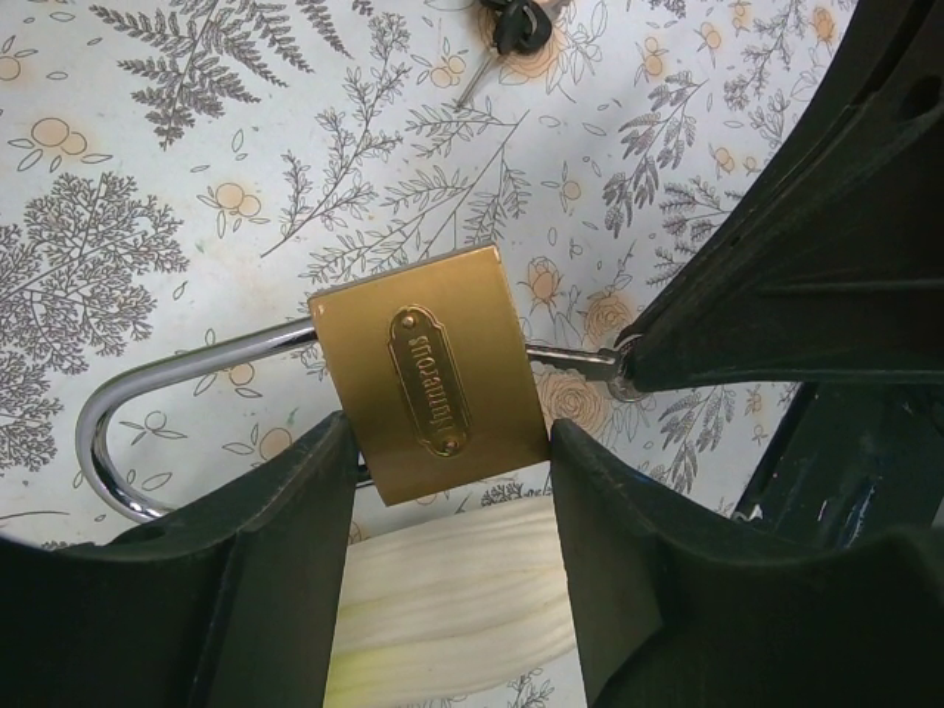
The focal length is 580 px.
width across the brass padlock at pixel column 421, row 339: 4.5cm
closest to lens, the white vegetable or the brass padlock at pixel column 421, row 339: the brass padlock
